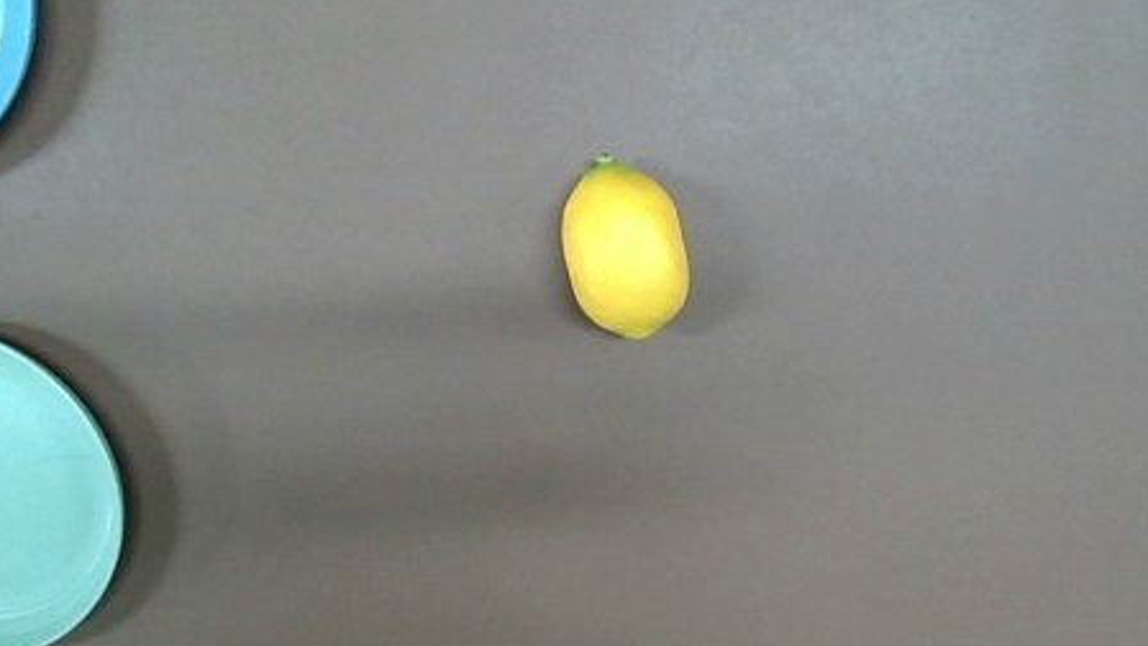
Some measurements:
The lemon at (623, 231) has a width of 5.6 cm.
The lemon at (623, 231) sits 46.9 cm from the camera.
